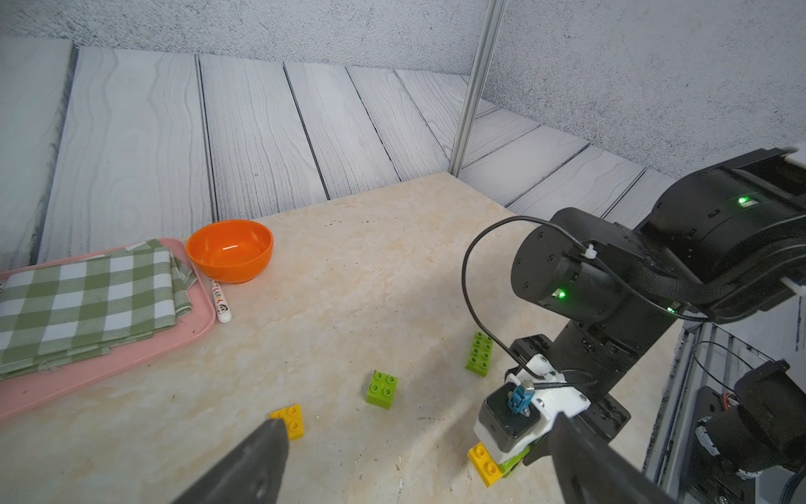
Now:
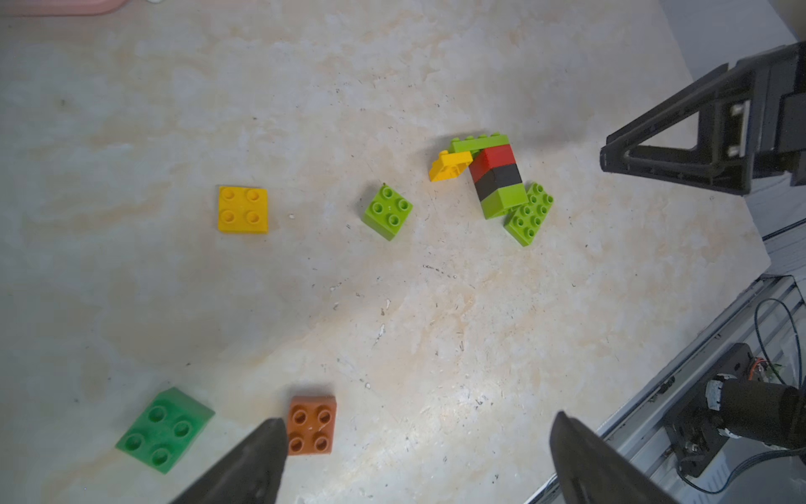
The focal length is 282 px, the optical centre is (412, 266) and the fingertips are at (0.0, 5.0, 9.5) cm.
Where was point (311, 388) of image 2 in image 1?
out of view
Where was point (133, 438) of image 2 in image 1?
out of view
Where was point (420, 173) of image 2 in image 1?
[397, 356]
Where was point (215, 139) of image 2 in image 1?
[263, 384]
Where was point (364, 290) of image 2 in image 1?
[379, 454]
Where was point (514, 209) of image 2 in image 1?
[468, 354]
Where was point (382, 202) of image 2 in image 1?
[376, 382]
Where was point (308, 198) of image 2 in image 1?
[326, 400]
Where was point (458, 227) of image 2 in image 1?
[434, 381]
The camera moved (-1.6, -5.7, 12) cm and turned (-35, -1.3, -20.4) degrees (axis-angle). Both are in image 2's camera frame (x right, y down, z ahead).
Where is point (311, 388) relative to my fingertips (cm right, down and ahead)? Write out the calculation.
Same point in image 1: out of view, so can't triangulate
Depth by eye ≈ 21.3 cm
Right of the camera ≈ -7.7 cm
Down from the camera ≈ 8.6 cm
From the fingertips = (right, down, depth) − fingertips = (-7.7, 8.6, 21.3) − (0.0, 5.0, 9.5) = (-7.7, 3.6, 11.8) cm
Between the fingers? no
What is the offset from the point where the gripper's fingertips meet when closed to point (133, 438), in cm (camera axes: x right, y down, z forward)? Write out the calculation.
Same point in image 1: out of view, so can't triangulate
Depth by eye ≈ 16.3 cm
Right of the camera ≈ -16.3 cm
Down from the camera ≈ 9.3 cm
From the fingertips = (right, down, depth) − fingertips = (-16.3, 9.3, 16.3) − (0.0, 5.0, 9.5) = (-16.3, 4.3, 6.8) cm
Between the fingers? no
